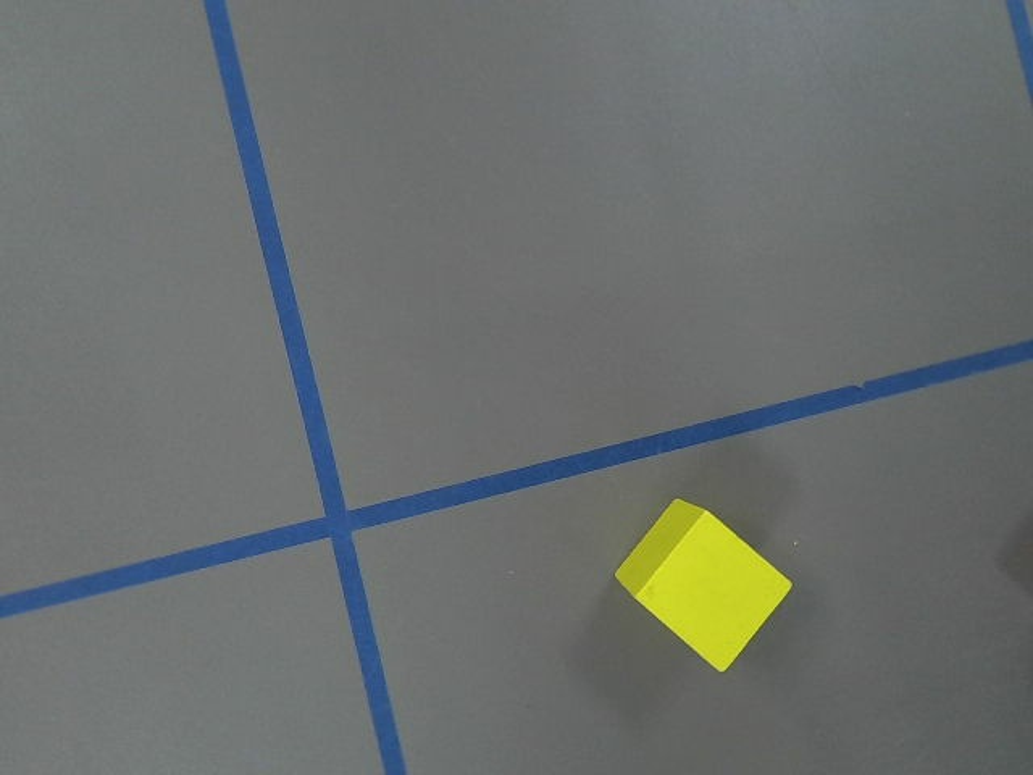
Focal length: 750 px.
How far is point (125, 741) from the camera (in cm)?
34.9
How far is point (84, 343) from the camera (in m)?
0.35
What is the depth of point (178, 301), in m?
0.35
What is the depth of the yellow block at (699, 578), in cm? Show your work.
Actual span ~ 6.3 cm
Opposite edges: (648, 534), (758, 629)
Span in pixels = sqrt((758 - 648)**2 + (629 - 534)**2) = 145 px
Depth = focal length * actual span / span in pixels = 750 * 6.3 / 145 = 32.6 cm
